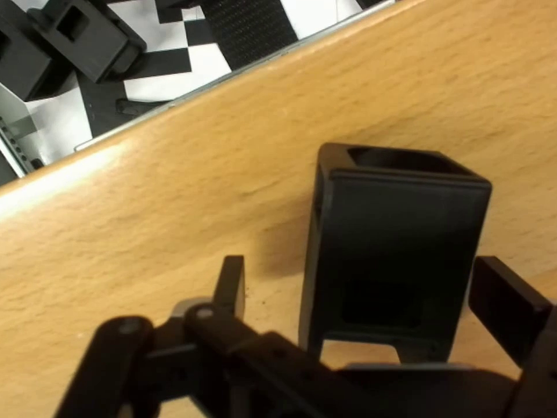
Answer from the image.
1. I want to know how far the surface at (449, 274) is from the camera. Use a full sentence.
The z-distance from the camera to the surface at (449, 274) is 123 mm.
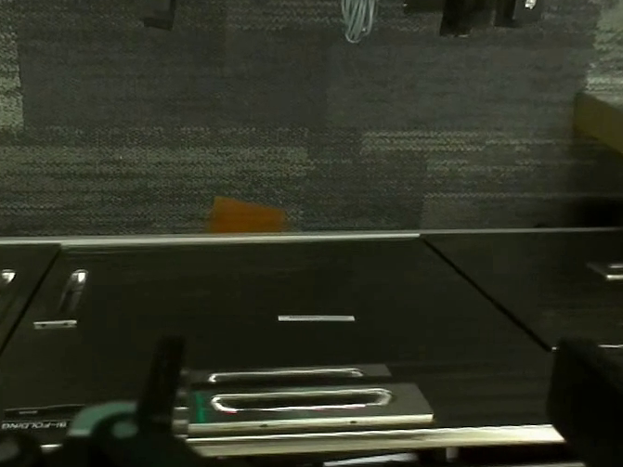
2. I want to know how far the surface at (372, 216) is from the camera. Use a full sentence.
The z-distance from the camera to the surface at (372, 216) is 1294 mm.
